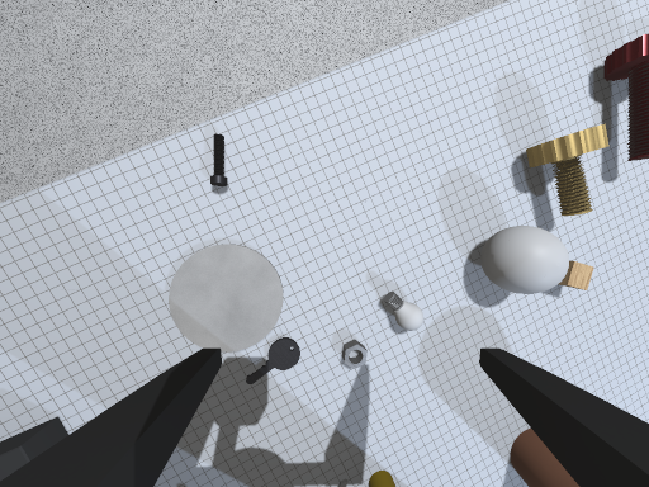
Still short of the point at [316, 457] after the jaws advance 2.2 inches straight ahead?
yes
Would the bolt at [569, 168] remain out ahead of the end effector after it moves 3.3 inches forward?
yes
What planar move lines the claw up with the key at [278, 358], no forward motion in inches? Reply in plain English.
Adjust 2.0 inches left and 2.6 inches down.
